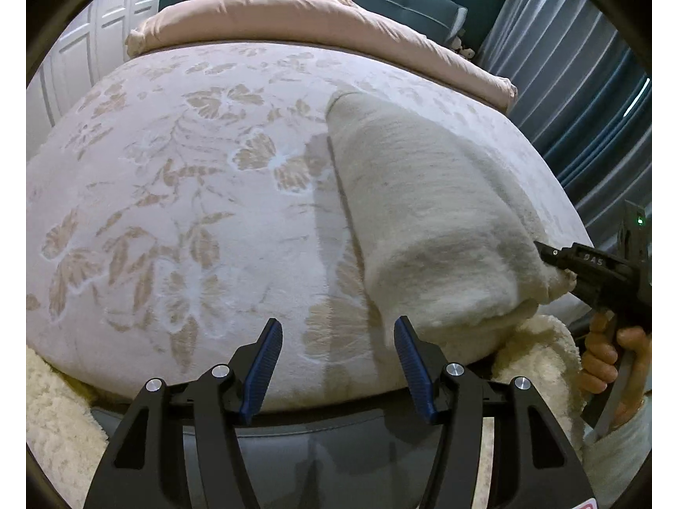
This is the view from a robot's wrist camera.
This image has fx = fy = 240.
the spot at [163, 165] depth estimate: 7.5 in
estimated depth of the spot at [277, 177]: 8.7 in
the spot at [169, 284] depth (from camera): 5.8 in
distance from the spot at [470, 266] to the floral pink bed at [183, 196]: 9.4 in
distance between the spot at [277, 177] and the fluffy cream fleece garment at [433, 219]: 6.0 in
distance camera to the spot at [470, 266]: 5.5 in
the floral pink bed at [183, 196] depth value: 7.1 in
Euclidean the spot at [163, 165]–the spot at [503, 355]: 17.0 in
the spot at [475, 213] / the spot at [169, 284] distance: 8.7 in
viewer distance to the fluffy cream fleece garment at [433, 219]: 5.8 in
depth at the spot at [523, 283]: 5.7 in
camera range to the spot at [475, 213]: 5.6 in
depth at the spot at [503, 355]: 8.7 in
